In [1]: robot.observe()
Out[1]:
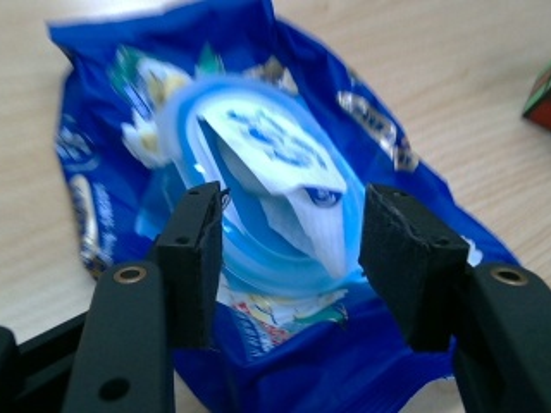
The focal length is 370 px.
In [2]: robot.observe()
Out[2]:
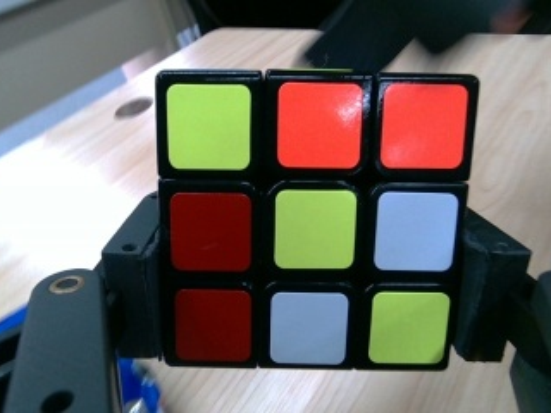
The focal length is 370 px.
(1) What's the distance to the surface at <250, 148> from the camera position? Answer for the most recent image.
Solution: 7.6 centimeters
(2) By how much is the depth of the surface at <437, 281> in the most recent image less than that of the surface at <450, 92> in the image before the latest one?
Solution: 15.4 centimeters
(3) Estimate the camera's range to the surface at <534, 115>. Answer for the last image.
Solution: 29.3 centimeters
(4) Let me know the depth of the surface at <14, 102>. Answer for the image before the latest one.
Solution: 17.7 centimeters
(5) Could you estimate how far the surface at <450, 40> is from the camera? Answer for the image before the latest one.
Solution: 26.2 centimeters
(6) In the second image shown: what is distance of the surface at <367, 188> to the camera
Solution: 7.8 centimeters
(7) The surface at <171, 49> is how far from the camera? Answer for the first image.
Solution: 18.2 centimeters
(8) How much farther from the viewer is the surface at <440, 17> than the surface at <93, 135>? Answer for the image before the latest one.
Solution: 11.4 centimeters
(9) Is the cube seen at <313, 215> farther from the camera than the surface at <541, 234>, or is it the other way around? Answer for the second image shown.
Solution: the surface at <541, 234>
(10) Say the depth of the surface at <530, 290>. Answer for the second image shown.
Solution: 7.5 centimeters
